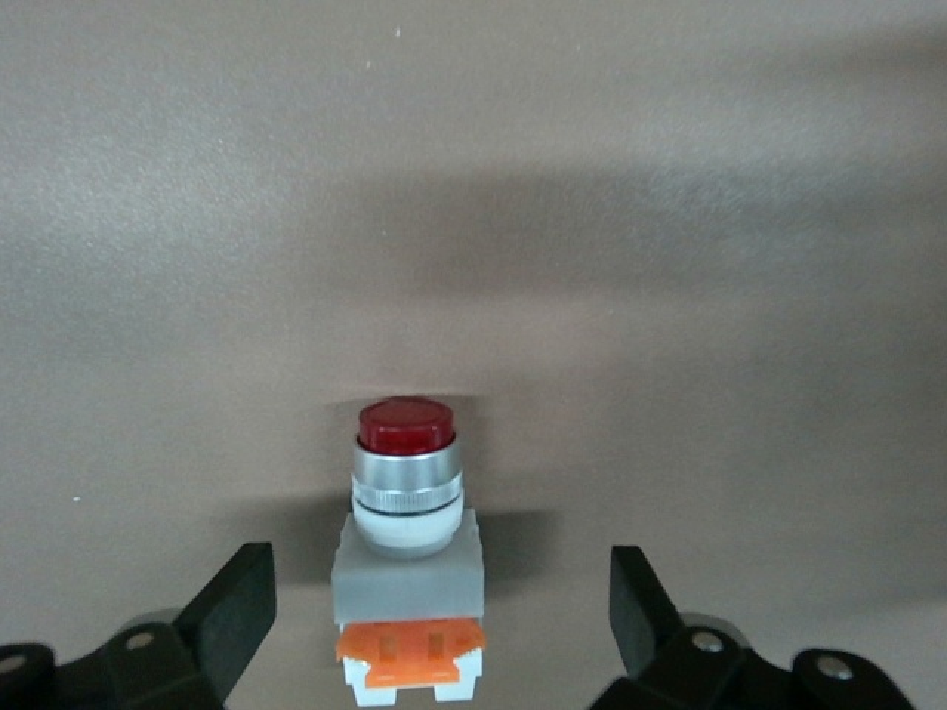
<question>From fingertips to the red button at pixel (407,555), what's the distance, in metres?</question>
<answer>0.031</answer>
